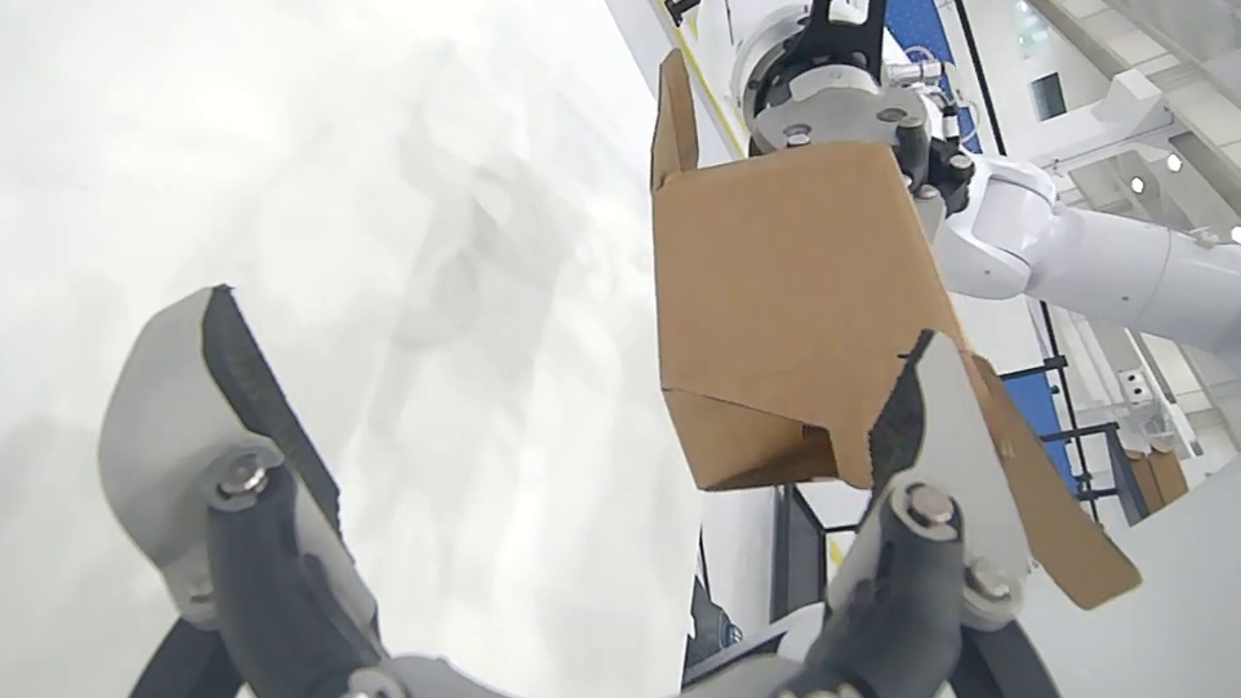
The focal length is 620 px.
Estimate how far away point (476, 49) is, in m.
0.43
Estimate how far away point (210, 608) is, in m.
0.07
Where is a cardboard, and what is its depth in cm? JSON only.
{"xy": [794, 266], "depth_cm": 17.6}
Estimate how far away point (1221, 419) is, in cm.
397.7
